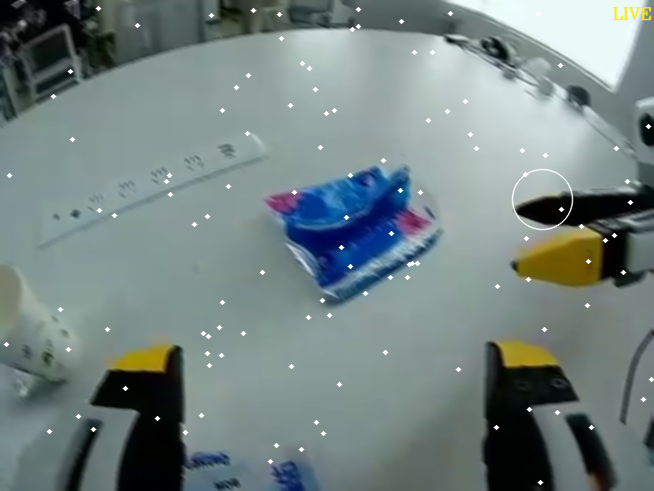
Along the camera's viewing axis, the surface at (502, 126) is 17.7 inches out.
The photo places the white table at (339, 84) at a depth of 18.0 inches.
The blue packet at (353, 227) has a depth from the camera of 9.3 inches.
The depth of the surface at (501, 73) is 29.7 inches.
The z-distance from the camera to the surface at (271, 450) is 5.8 inches.
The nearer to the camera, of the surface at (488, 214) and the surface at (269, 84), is the surface at (488, 214).
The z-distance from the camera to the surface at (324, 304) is 8.4 inches.
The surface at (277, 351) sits 7.4 inches from the camera.
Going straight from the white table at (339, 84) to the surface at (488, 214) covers 13.4 inches.
